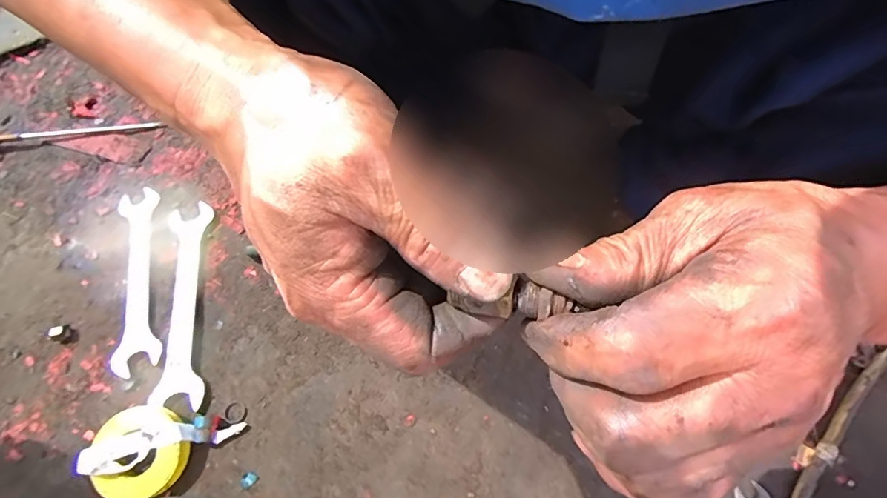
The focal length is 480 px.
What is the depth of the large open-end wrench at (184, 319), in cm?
46.9
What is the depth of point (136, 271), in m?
0.471
